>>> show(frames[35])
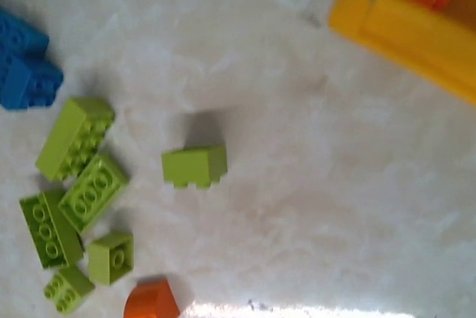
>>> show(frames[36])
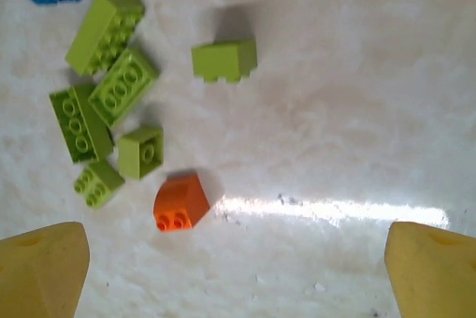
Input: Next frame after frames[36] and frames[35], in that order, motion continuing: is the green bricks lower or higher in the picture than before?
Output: lower
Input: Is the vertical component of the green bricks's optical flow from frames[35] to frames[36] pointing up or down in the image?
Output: up
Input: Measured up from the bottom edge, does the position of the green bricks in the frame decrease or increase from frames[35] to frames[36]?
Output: increase
